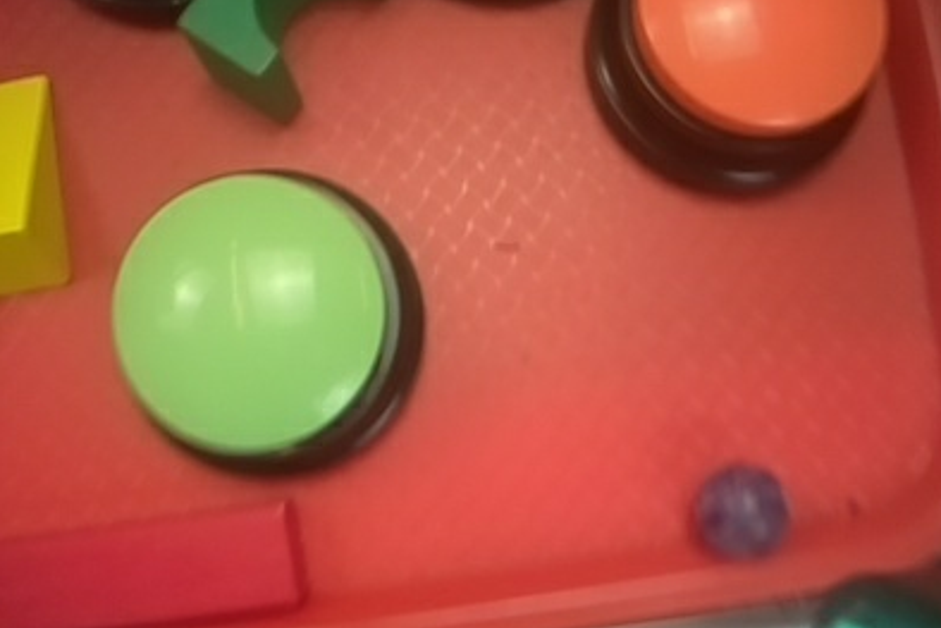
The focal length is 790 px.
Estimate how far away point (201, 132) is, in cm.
23.6
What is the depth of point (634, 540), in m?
0.237
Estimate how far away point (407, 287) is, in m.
0.221
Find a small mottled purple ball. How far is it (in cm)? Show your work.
Position in the image: (739, 505)
Endpoints: (696, 512), (789, 512)
Apparent size = 789 - 696 = 93 px
Actual size ≈ 2.6 cm
Depth = focal length * actual size / apparent size = 790 * 2.6 / 93 = 22.1 cm
